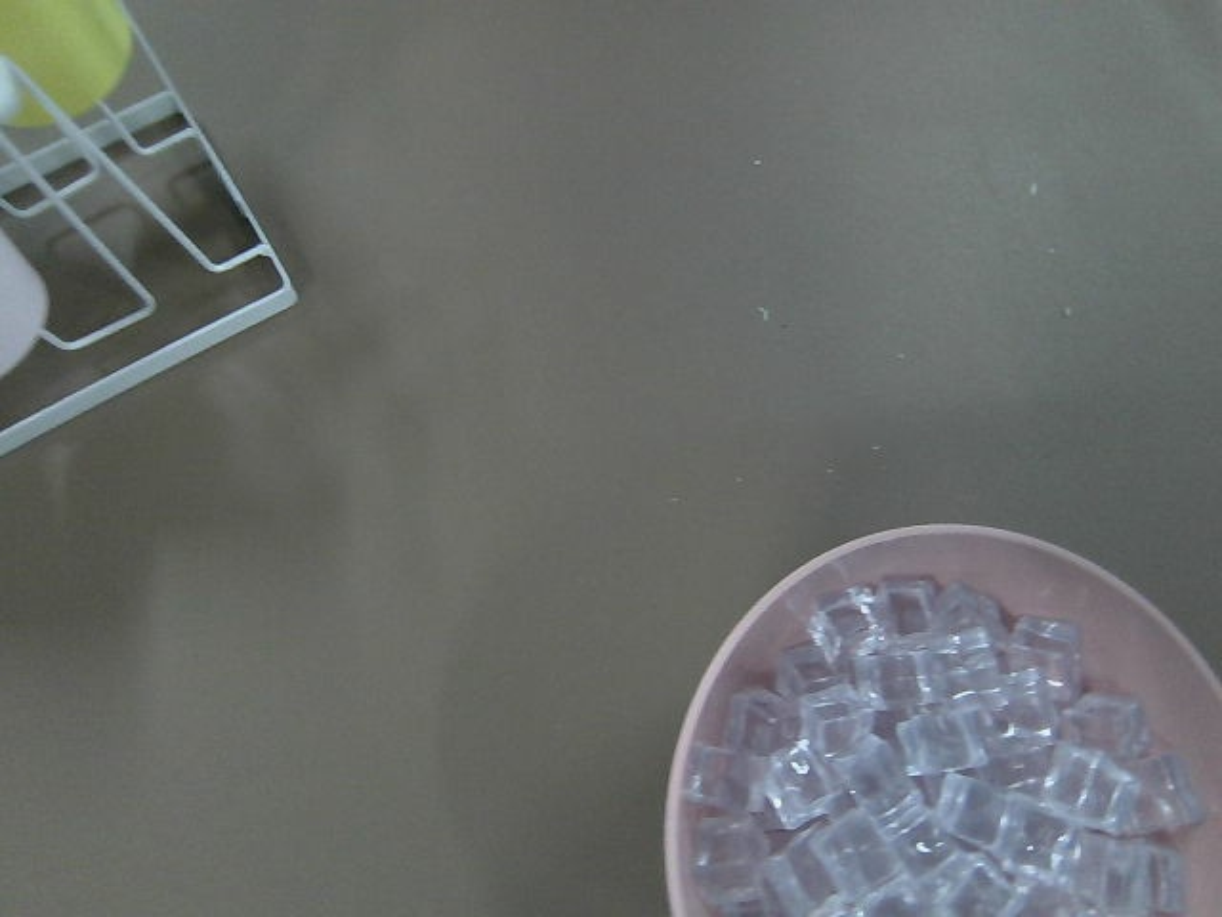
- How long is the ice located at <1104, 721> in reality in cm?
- 3.1cm
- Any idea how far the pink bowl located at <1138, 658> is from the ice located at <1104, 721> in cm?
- 2.8cm
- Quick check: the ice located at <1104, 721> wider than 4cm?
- no
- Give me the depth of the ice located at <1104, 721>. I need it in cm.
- 32.5cm
